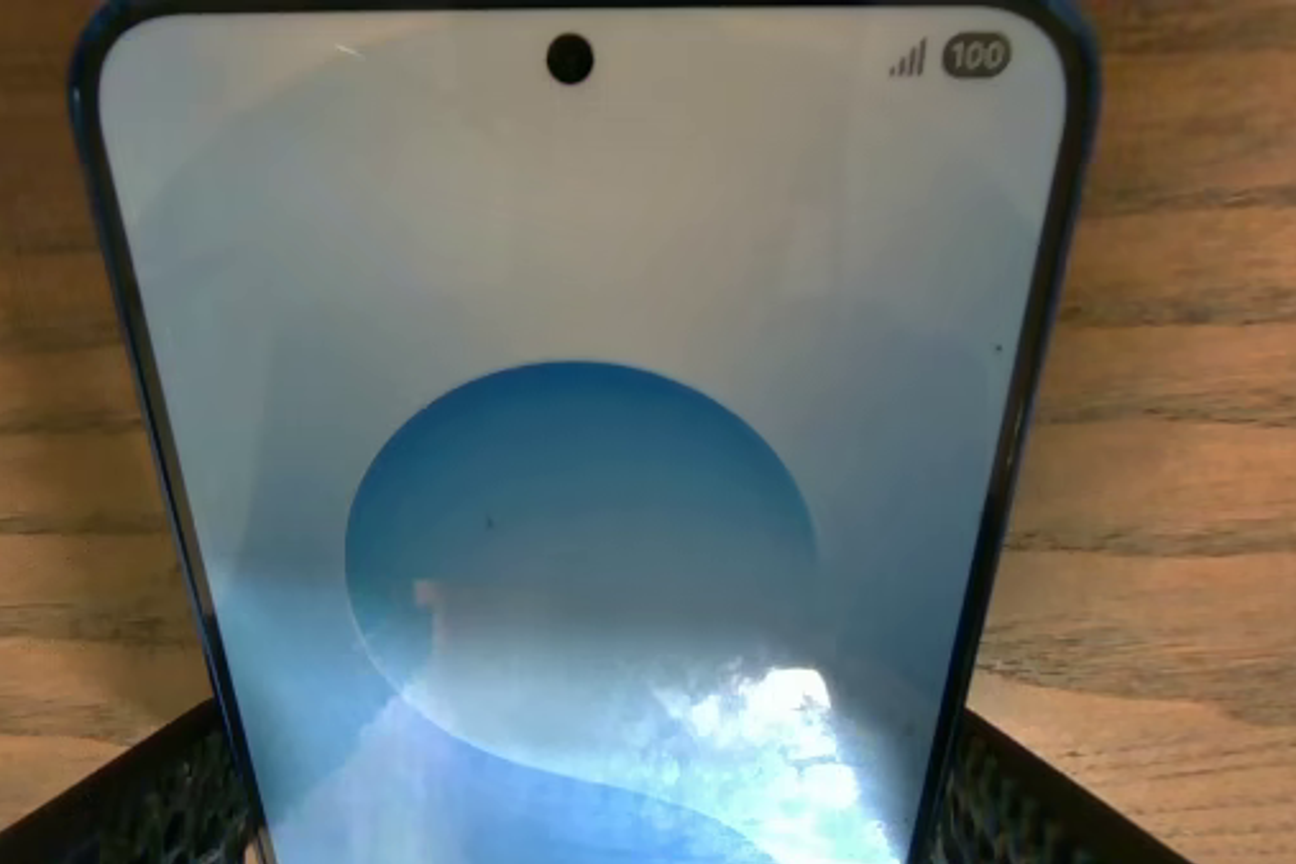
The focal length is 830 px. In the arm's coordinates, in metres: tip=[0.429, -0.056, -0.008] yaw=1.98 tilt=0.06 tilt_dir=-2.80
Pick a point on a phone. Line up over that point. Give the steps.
Phone: at (586, 272)
Spot straight below the gripper: (589, 754)
Gap right in the image ≈ -0.001 m
Gap up in the image ≈ 0.056 m
Image right, in the arm's axes = (cos(yaw), sin(yaw)) = (cos(1.98), sin(1.98)) = (-0.398, 0.917)
Image up, in the arm's axes = (-sin(yaw), cos(yaw)) = (-0.917, -0.398)
Move = gap right × image right + gap up × image up = -0.001 × (-0.398, 0.917) + 0.056 × (-0.917, -0.398) = (-0.051, -0.023) m
Goal = tip + move = (0.429, -0.056) + (-0.051, -0.023) = (0.378, -0.079) m
Distance to move = √((-0.051)² + (-0.023)²) = 0.056 m
Lined up before moving (within 0.02 m)? 0.056 ≥ 0.02, so no
